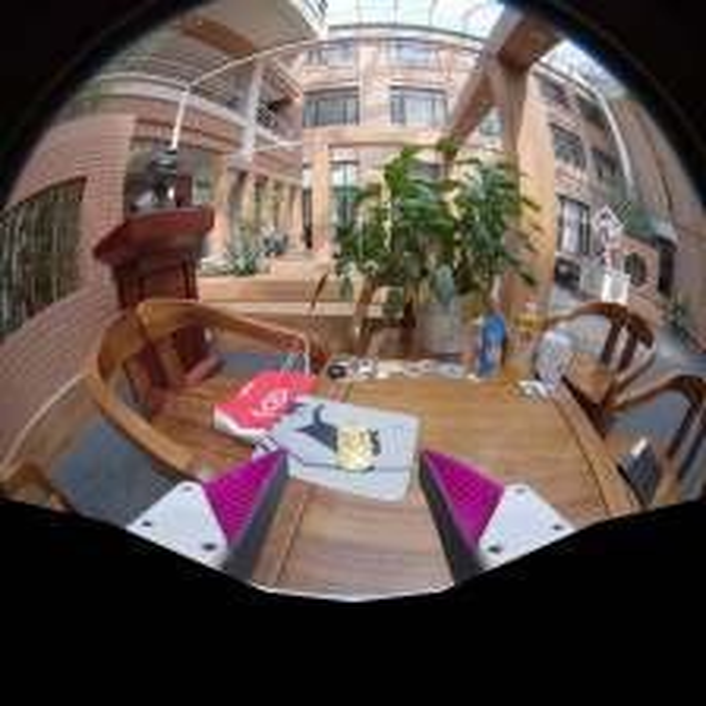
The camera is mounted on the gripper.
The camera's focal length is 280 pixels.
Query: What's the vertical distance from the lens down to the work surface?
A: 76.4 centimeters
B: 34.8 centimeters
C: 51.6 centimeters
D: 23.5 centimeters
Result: B
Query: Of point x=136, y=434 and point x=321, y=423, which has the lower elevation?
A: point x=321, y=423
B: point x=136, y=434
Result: A
